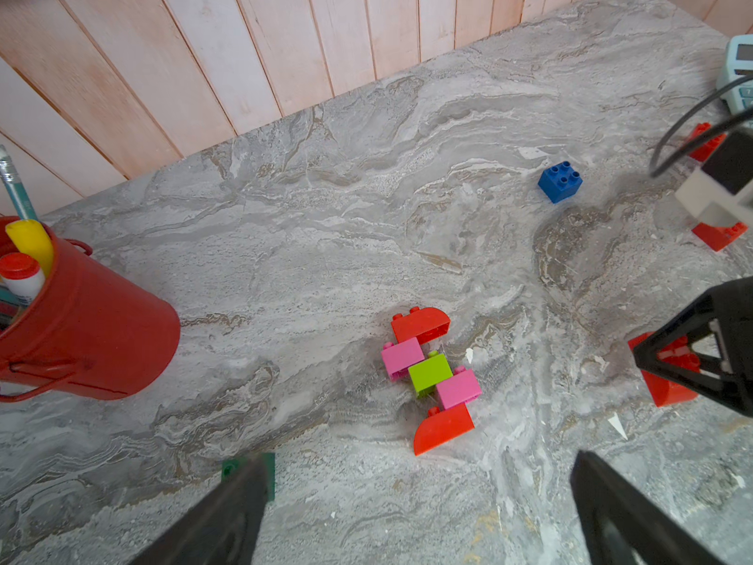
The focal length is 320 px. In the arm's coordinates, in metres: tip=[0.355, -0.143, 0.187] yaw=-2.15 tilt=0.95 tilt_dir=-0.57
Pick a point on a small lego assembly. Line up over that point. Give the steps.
Small lego assembly: pixel (428, 380)
Where the gripper would land: (423, 467)
Error right in the image ≈ 0.005 m
Error up in the image ≈ 0.057 m
Image right, in the arm's axes = (cos(yaw), sin(yaw)) = (cos(-2.15), sin(-2.15)) = (-0.547, -0.837)
Image up, in the arm's axes = (-sin(yaw), cos(yaw)) = (0.837, -0.547)
Move = error right × image right + error up × image up = 0.005 × (-0.547, -0.837) + 0.057 × (0.837, -0.547) = (0.045, -0.035) m
New position = tip + move = (0.355, -0.143) + (0.045, -0.035) = (0.400, -0.178) m
Length of the move = √(0.045² + (-0.035)²) = 0.057 m
Lined up to begin with (within 0.02 m)? 0.057 ≥ 0.02, so no
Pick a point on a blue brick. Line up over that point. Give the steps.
Blue brick: pixel (560, 182)
Where the gripper would land: (423, 467)
Error right in the image ≈ 0.151 m
Error up in the image ≈ 0.254 m
Image right, in the arm's axes = (cos(yaw), sin(yaw)) = (cos(-2.15), sin(-2.15)) = (-0.547, -0.837)
Image up, in the arm's axes = (-sin(yaw), cos(yaw)) = (0.837, -0.547)
Move = error right × image right + error up × image up = 0.151 × (-0.547, -0.837) + 0.254 × (0.837, -0.547) = (0.130, -0.265) m
New position = tip + move = (0.355, -0.143) + (0.130, -0.265) = (0.485, -0.408) m
Length of the move = √(0.130² + (-0.265)²) = 0.295 m
Lined up to begin with (within 0.02 m)? 0.295 ≥ 0.02, so no
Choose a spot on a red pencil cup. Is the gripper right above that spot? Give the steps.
Red pencil cup: pixel (75, 317)
Where the gripper would land: (423, 467)
Error right in the image ≈ -0.229 m
Error up in the image ≈ 0.083 m
Image right, in the arm's axes = (cos(yaw), sin(yaw)) = (cos(-2.15), sin(-2.15)) = (-0.547, -0.837)
Image up, in the arm's axes = (-sin(yaw), cos(yaw)) = (0.837, -0.547)
Move = error right × image right + error up × image up = -0.229 × (-0.547, -0.837) + 0.083 × (0.837, -0.547) = (0.195, 0.146) m
New position = tip + move = (0.355, -0.143) + (0.195, 0.146) = (0.550, 0.003) m
Length of the move = √(0.195² + 0.146²) = 0.244 m
Lined up (within 0.02 m)? 0.244 ≥ 0.02, so no
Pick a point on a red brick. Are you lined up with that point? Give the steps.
Red brick: pixel (672, 387)
Where the gripper would land: (423, 467)
Error right in the image ≈ 0.167 m
Error up in the image ≈ 0.044 m
Image right, in the arm's axes = (cos(yaw), sin(yaw)) = (cos(-2.15), sin(-2.15)) = (-0.547, -0.837)
Image up, in the arm's axes = (-sin(yaw), cos(yaw)) = (0.837, -0.547)
Move = error right × image right + error up × image up = 0.167 × (-0.547, -0.837) + 0.044 × (0.837, -0.547) = (-0.055, -0.164) m
New position = tip + move = (0.355, -0.143) + (-0.055, -0.164) = (0.300, -0.307) m
Length of the move = √((-0.055)² + (-0.164)²) = 0.173 m
Lined up (within 0.02 m)? 0.173 ≥ 0.02, so no
